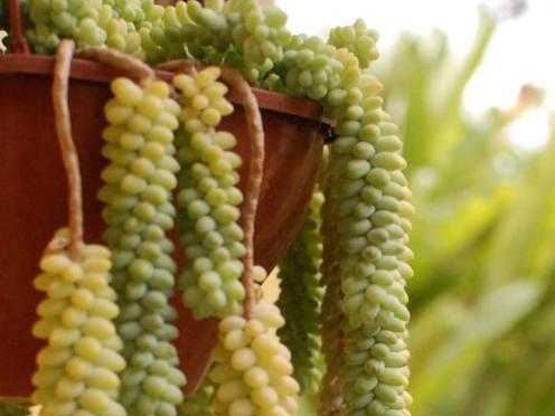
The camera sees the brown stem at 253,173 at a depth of 707 mm.
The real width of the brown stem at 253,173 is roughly 5 mm.
